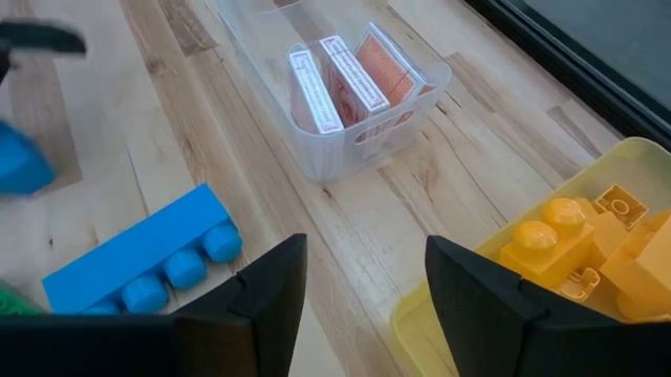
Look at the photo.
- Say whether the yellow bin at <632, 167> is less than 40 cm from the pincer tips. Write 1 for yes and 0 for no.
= 1
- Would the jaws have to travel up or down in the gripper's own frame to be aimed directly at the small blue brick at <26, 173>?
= down
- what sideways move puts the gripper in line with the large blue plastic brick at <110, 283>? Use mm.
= 168 to the left
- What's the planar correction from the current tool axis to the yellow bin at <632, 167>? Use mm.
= 233 to the right; 23 down
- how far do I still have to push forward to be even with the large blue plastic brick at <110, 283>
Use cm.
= 10.3
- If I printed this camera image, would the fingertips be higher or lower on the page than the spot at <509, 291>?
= higher
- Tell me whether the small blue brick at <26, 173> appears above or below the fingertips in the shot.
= above
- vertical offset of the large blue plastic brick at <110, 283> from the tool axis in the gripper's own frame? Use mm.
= 88 down
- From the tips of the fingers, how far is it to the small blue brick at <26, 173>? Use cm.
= 32.9
